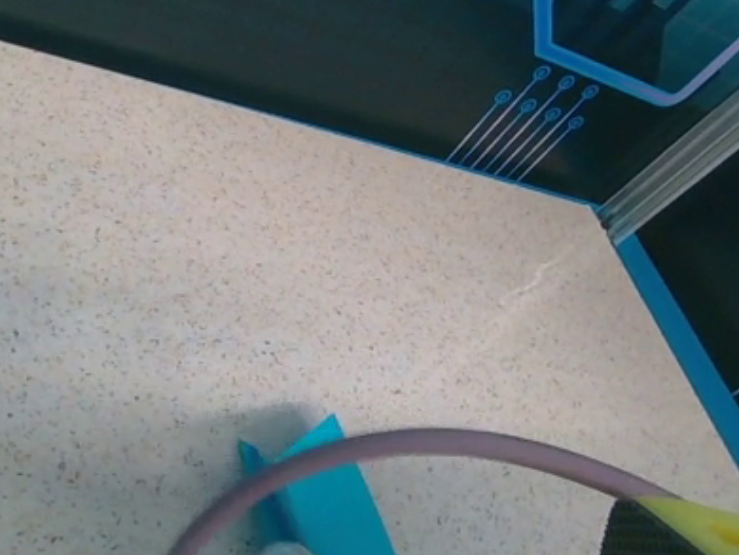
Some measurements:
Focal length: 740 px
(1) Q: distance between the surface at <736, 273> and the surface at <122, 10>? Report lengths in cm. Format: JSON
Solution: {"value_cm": 71.6}
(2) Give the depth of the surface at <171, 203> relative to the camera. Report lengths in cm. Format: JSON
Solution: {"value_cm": 54.1}
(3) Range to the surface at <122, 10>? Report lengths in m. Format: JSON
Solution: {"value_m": 0.572}
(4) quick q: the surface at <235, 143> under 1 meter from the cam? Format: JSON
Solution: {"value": true}
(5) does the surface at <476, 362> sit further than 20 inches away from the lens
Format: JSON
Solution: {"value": true}
